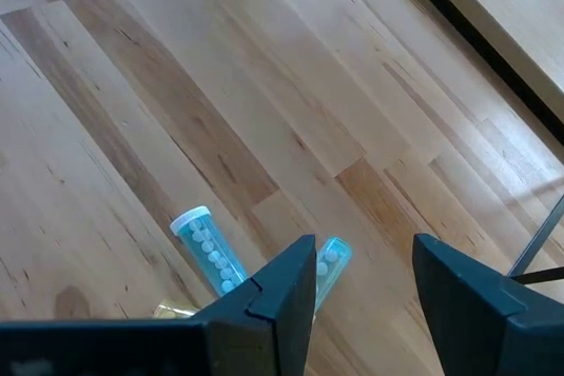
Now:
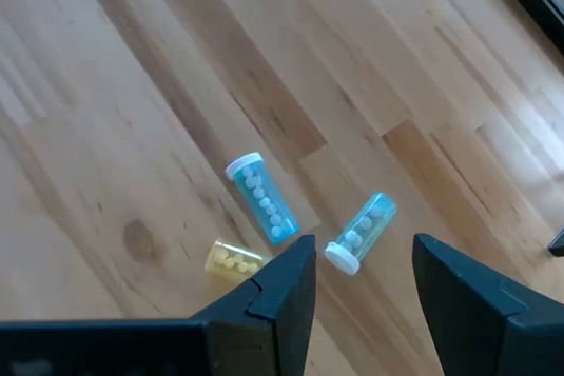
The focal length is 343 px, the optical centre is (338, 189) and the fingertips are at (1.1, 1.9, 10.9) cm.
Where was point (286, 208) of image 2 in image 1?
[236, 260]
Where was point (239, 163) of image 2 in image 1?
[186, 218]
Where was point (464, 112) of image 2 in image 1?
[417, 146]
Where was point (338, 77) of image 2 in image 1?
[290, 119]
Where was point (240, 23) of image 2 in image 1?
[186, 71]
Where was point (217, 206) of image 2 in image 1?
[163, 265]
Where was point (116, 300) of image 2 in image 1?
out of view
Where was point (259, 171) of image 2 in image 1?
[207, 225]
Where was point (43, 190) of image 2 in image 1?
out of view
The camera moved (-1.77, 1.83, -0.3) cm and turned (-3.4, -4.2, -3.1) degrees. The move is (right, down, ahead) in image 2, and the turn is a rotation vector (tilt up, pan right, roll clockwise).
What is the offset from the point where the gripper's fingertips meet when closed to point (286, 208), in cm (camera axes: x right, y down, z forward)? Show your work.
Match in image 1: (236, 260)
Lens distortion: small
With the camera's turn undone = (236, 260) rotated by (3.4, 4.2, 3.1) degrees = (261, 233)
Parallax in x = 261 - 286 = -25 px
Pixels from centre = 261 - 338 = -77 px
Depth = (focal length * move right - pixels from centre * move ahead) / parallax = (343 * (-1.77) - (-77) * (-0.3)) / (-25) = (-607.11 - 23.1) / (-25) = -630.21 / (-25) = 25.2 cm
Right of the camera = (x - centre x) * depth / focal length = (286 - 338) * 25.2 / 343 = -3.8 cm
Down from the camera = (y - centre y) * depth / focal length = (208 - 189) * 25.2 / 343 = 1.4 cm
From the fingertips = (right, down, depth) - fingertips = (-3.8, 1.4, 25.2) - (1.1, 1.9, 10.9) = (-4.9, -0.5, 14.3) cm
Would closing now pinch that exact spot? no
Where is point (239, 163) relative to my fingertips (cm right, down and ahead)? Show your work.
Match in image 1: (186, 218)
Lens distortion: small
With the camera's turn undone = (186, 218) rotated by (3.4, 4.2, 3.1) degrees = (215, 190)
Parallax in y = 190 - 163 = 27 px
Pixels from centre = 190 - 189 = 1 px
Depth = (focal length * move down - pixels from centre * move ahead) / parallax = (343 * 1.83 - 1 * (-0.3)) / 27 = (627.69 - (-0.3)) / 27 = 627.99 / 27 = 23.3 cm
Right of the camera = (x - centre x) * depth / focal length = (239 - 338) * 23.3 / 343 = -6.7 cm
Down from the camera = (y - centre y) * depth / focal length = (163 - 189) * 23.3 / 343 = -1.8 cm
From the fingertips = (right, down, depth) - fingertips = (-6.7, -1.8, 23.3) - (1.1, 1.9, 10.9) = (-7.8, -3.7, 12.4) cm
Would closing now pinch that exact spot? no
